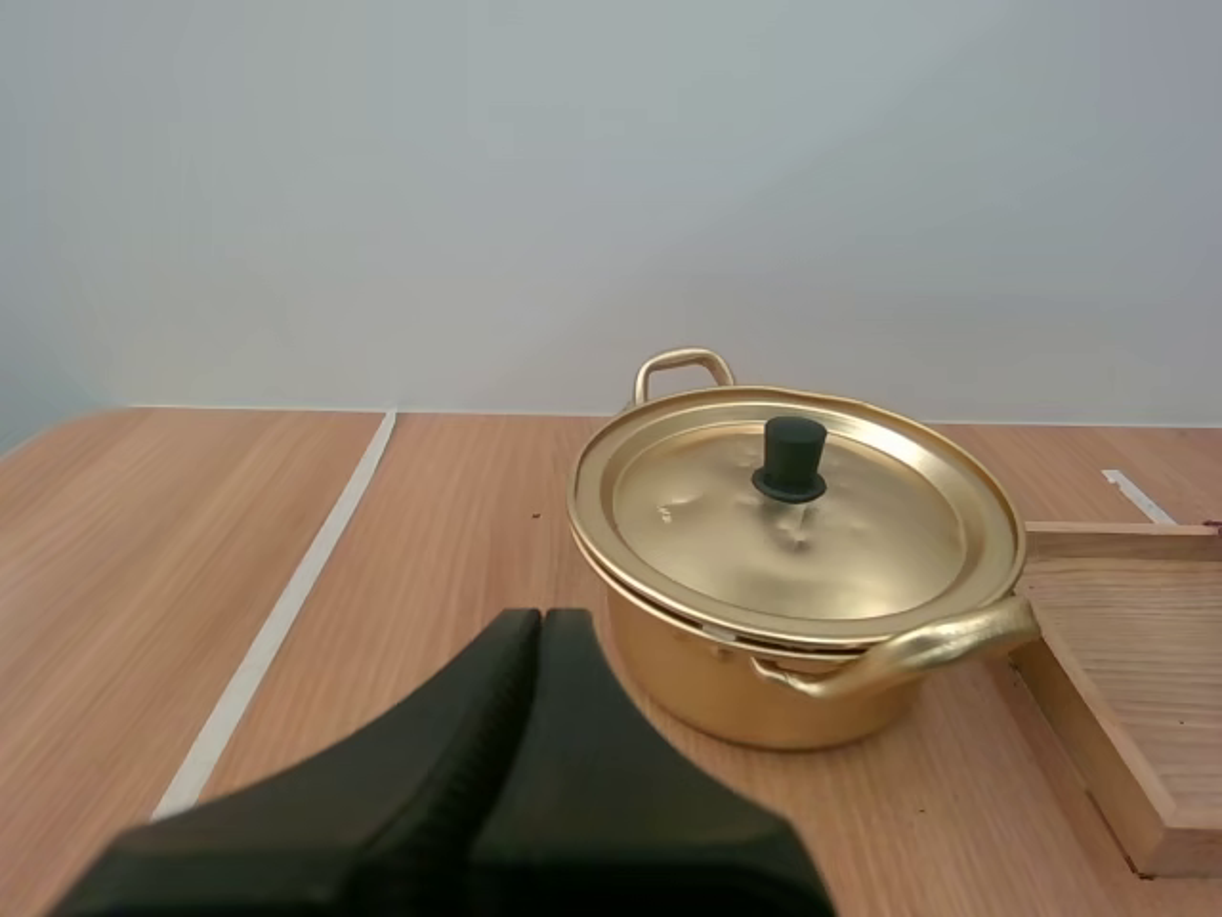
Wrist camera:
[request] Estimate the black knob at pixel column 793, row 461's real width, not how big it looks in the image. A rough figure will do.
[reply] 2 cm
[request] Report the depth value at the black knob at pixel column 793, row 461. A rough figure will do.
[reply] 27 cm
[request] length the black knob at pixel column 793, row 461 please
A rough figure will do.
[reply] 3 cm
